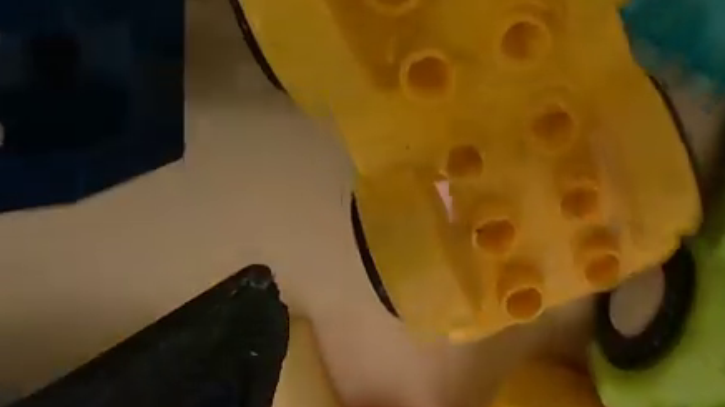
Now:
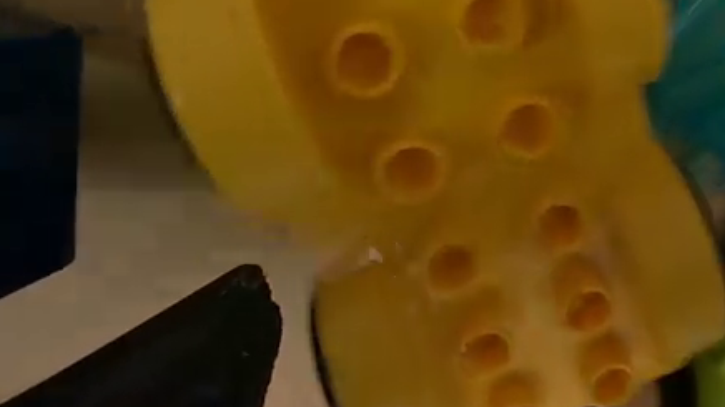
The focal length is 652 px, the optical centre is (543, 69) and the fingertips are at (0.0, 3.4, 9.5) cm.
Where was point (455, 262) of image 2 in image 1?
[467, 158]
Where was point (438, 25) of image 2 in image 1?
out of view
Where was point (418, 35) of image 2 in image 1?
out of view
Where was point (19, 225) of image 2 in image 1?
[146, 122]
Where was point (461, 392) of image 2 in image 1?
[477, 272]
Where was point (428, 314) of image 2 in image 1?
[446, 203]
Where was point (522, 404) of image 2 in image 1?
[528, 284]
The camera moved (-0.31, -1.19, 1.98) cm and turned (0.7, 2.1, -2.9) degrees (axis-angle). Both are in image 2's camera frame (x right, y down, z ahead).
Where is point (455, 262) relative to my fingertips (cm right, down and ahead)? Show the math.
In image 1: (467, 158)
Lens distortion: small
Corrected for the turn = (467, 158) rotated by (-0.7, -2.1, 2.9) degrees = (438, 162)
Shift in y = 162 - 262 = -100 px
Pixels from centre = 162 - 69 = 93 px
Depth = (focal length * move down - pixels from centre * move ahead) / shift = (652 * (-1.19) - 93 * 1.98) / (-100) = (-775.88 - 184.14) / (-100) = -960.02 / (-100) = 9.6 cm
Right of the camera = (x - centre x) * depth / focal length = (455 - 543) * 9.6 / 652 = -1.3 cm
Down from the camera = (y - centre y) * depth / focal length = (262 - 69) * 9.6 / 652 = 2.8 cm
Offset = (right, down, depth) - fingertips = (-1.3, 2.8, 9.6) - (0.0, 3.4, 9.5) = (-1.3, -0.6, 0.1) cm
Between the fingers? yes
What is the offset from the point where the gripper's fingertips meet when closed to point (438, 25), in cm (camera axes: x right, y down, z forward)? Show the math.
In image 1: out of view, so can't triangulate
Depth ≈ 8.2 cm
Right of the camera = (x - centre x) * depth / focal length = (438 - 543) * 8.2 / 652 = -1.3 cm
Down from the camera = (y - centre y) * depth / focal length = (25 - 69) * 8.2 / 652 = -0.6 cm
Offset = (right, down, depth) - fingertips = (-1.3, -0.6, 8.2) - (0.0, 3.4, 9.5) = (-1.3, -4.0, -1.3) cm
Between the fingers? no
